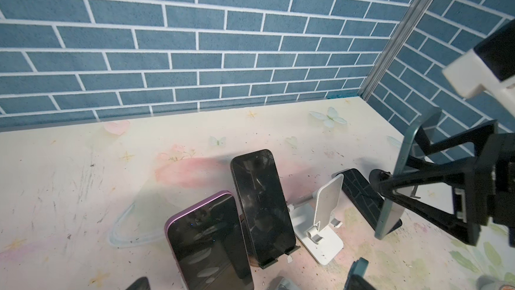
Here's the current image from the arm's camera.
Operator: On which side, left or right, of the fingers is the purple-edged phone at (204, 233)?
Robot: left
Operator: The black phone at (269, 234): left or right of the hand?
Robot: right
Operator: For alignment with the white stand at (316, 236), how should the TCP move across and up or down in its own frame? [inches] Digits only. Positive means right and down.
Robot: 5.1, 6.9
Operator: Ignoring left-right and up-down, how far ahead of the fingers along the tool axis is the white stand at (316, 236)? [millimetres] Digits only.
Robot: 209
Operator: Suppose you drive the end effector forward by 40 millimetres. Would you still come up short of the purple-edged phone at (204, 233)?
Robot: yes
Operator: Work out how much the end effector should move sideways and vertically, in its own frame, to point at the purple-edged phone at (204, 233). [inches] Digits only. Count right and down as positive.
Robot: -1.5, 2.0
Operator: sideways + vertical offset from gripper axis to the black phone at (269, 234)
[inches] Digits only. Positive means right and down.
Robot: 1.4, 4.8
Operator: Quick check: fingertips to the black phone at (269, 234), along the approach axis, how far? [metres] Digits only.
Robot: 0.157
